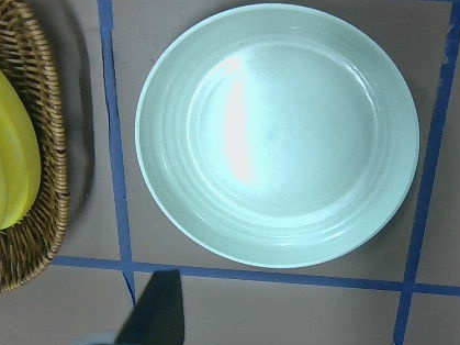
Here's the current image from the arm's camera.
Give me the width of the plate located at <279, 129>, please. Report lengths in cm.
19.6 cm

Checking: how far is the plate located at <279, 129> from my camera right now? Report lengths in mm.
371 mm

